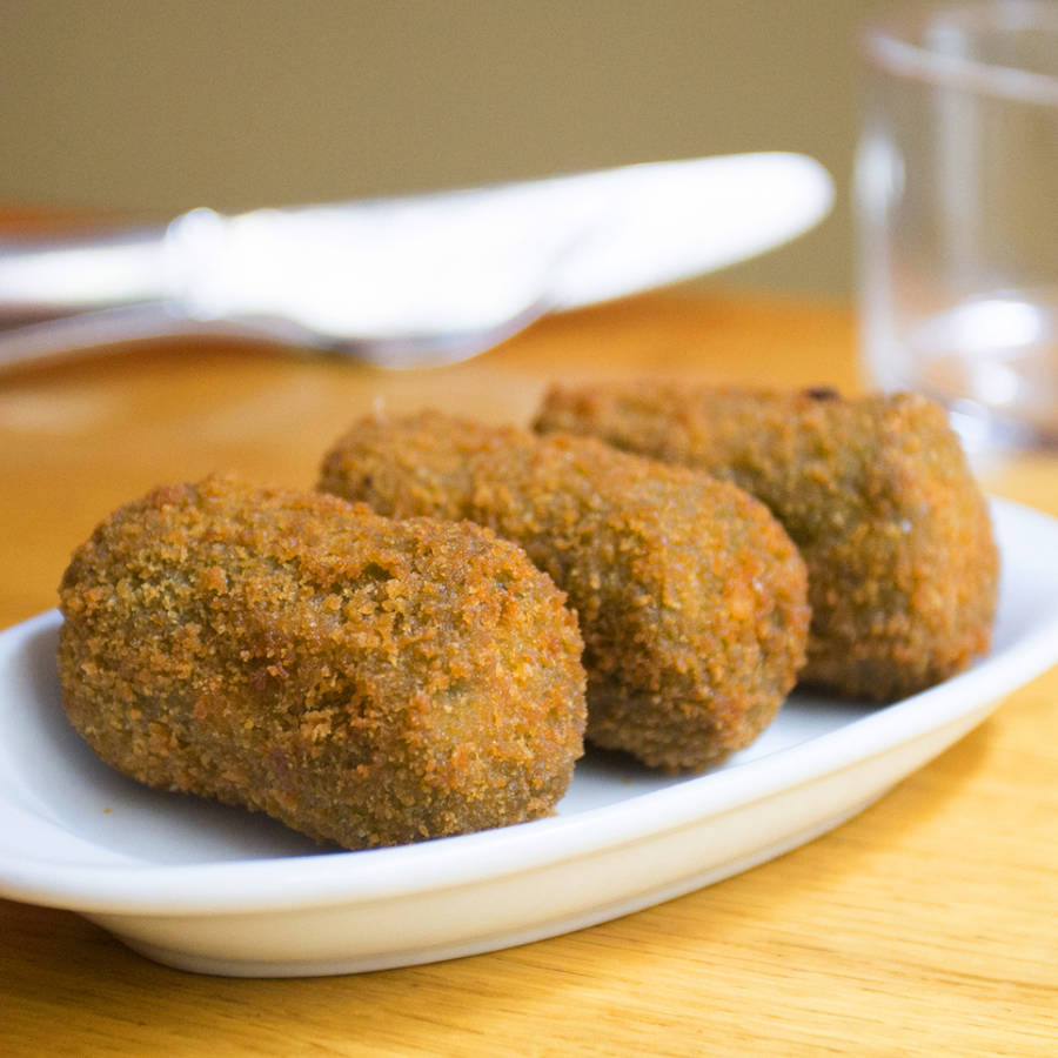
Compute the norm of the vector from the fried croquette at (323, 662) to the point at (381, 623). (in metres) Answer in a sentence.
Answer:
distance from the fried croquette at (323, 662) to the point at (381, 623) is roughly 0.008 metres
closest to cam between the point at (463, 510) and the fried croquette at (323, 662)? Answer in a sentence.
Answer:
Out of the point at (463, 510) and the fried croquette at (323, 662), closest to the camera is the fried croquette at (323, 662).
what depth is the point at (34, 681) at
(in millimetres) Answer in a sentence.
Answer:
The distance between the lens and the point at (34, 681) is 308 millimetres.
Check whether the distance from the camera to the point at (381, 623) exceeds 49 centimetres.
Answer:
nope
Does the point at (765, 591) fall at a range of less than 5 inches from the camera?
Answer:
nope
